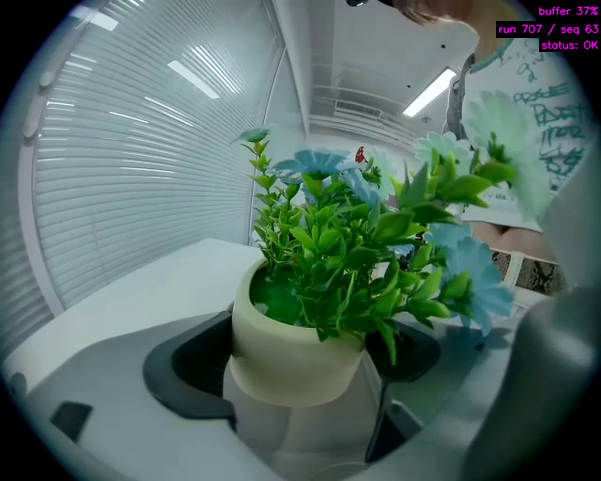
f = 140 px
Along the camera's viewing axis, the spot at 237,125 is 0.61 m out.
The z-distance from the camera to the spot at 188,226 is 0.51 m.
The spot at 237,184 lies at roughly 0.79 m from the camera.
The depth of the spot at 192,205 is 0.50 m.
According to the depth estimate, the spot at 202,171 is 0.51 m from the camera.
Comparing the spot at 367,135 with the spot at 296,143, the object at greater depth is the spot at 367,135.
